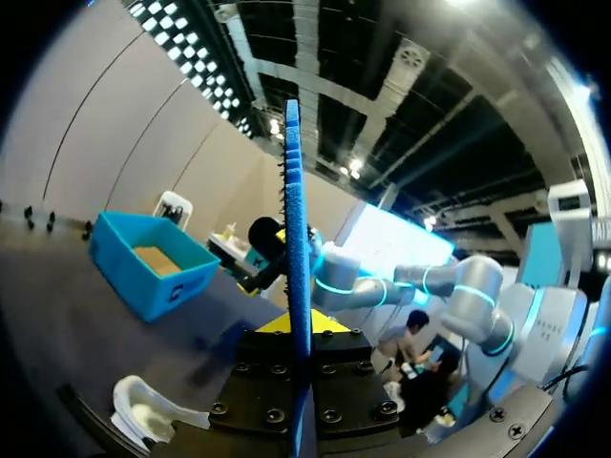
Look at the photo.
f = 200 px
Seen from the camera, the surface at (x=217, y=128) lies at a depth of 2.13 m.
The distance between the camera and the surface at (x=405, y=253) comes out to 1.79 m.
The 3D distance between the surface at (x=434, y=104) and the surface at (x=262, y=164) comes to 3.52 m.
